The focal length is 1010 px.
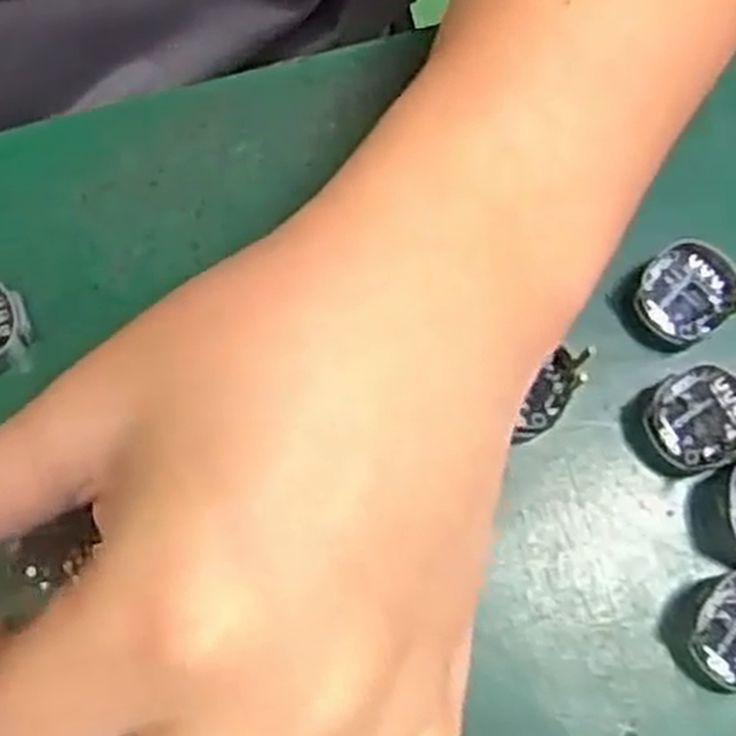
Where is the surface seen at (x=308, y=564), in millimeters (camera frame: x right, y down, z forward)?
(-10, 30, 160)

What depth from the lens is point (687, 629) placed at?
260mm

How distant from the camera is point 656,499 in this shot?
0.272m

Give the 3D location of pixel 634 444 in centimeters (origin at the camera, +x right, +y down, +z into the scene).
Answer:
(6.8, 1.9, 27.4)

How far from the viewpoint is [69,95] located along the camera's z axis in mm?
304

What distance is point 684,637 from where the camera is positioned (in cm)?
26.0

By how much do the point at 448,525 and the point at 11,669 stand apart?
7.9cm

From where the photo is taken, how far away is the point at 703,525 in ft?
0.888

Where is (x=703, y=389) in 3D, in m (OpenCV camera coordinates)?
(0.084, 0.004, 0.269)

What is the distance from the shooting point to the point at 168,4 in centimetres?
28.3

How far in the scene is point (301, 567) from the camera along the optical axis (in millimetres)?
159

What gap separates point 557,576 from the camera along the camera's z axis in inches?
10.32

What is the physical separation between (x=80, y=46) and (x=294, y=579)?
200mm

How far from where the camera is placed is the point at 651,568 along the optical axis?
0.267 m
